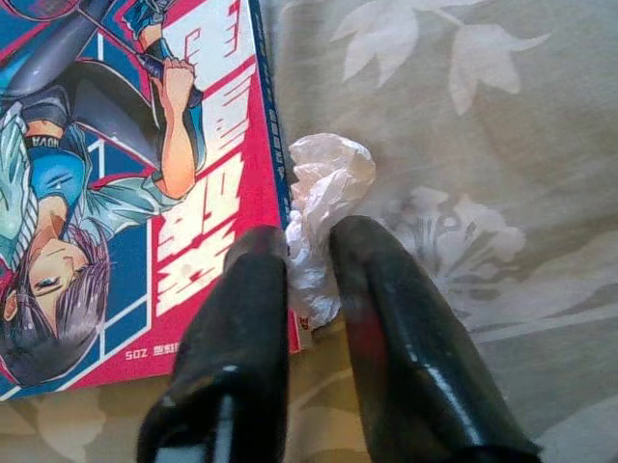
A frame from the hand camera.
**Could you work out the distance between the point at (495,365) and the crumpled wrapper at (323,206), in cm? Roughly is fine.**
7 cm

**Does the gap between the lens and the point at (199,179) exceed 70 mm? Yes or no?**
Yes

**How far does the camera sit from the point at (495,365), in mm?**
111 mm

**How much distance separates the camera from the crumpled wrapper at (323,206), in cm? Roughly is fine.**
12 cm

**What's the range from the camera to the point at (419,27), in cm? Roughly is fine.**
14 cm

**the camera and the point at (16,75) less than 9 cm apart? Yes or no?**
No

